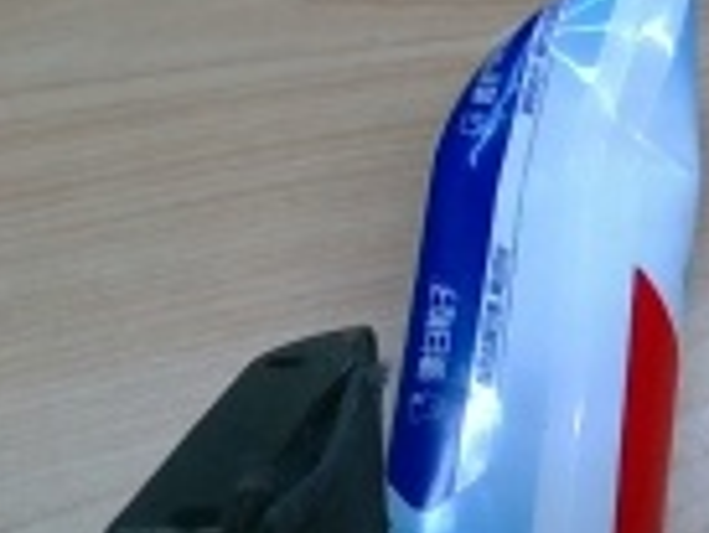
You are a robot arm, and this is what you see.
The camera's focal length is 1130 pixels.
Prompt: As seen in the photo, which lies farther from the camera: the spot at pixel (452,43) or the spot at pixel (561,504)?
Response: Between the spot at pixel (452,43) and the spot at pixel (561,504), the greater distance from the camera belongs to the spot at pixel (452,43).

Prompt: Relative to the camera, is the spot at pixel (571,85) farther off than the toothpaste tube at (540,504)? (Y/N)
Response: Y

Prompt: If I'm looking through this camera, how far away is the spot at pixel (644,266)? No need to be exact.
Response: From the viewpoint of this photo, the spot at pixel (644,266) is 165 mm away.

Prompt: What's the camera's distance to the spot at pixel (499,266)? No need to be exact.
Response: Looking through the camera, the spot at pixel (499,266) is about 158 mm away.

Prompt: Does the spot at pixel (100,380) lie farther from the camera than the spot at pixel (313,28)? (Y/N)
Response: N

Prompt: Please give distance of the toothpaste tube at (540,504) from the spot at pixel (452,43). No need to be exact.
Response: The Euclidean distance from the toothpaste tube at (540,504) to the spot at pixel (452,43) measures 120 mm.

